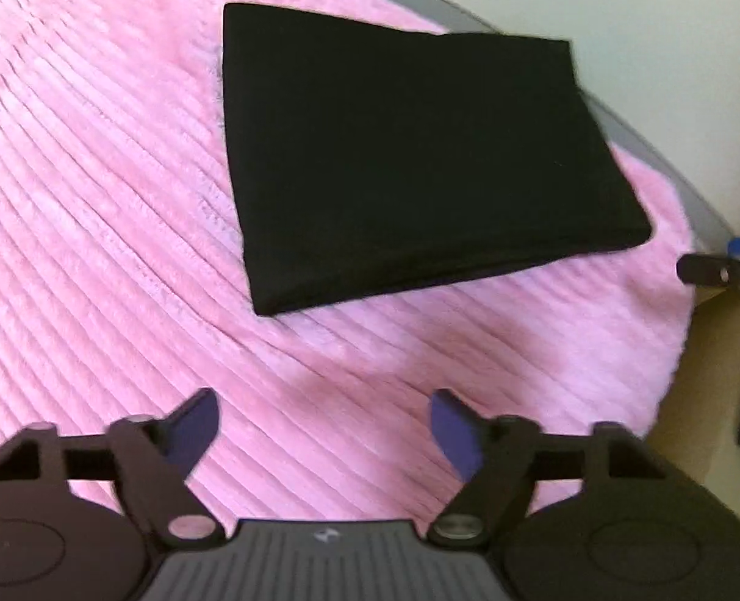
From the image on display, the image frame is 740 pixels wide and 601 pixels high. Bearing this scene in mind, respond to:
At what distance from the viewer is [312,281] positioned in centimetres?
26.1

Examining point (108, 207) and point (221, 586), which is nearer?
point (221, 586)

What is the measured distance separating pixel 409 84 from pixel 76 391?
1.075ft

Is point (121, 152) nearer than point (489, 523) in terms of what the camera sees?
No

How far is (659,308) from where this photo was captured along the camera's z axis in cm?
32.9

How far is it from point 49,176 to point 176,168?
0.380 ft

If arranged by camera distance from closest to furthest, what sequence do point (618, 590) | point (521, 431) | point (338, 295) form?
point (618, 590)
point (521, 431)
point (338, 295)

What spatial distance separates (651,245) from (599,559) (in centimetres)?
37.1

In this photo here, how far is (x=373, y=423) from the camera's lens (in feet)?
0.876

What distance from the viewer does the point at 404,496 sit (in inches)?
9.93

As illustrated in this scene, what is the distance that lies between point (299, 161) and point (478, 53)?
198mm

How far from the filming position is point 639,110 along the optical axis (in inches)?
13.77

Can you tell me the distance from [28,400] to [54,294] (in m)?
0.078

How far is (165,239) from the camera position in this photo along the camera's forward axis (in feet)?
0.951

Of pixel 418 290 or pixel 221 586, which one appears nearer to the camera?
pixel 221 586

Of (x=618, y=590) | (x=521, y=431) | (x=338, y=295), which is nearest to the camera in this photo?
(x=618, y=590)

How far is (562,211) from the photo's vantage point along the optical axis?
30.0 centimetres

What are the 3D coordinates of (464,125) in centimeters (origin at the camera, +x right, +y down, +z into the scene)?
(7.2, -13.0, 31.7)

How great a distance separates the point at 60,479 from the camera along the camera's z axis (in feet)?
0.228

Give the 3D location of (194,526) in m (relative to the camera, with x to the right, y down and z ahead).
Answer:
(-0.027, 0.036, 0.062)

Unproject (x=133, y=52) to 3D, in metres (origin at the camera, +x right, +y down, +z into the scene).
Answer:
(-0.221, -0.240, 0.345)

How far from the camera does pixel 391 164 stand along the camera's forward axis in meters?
0.295

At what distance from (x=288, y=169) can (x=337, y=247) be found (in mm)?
66
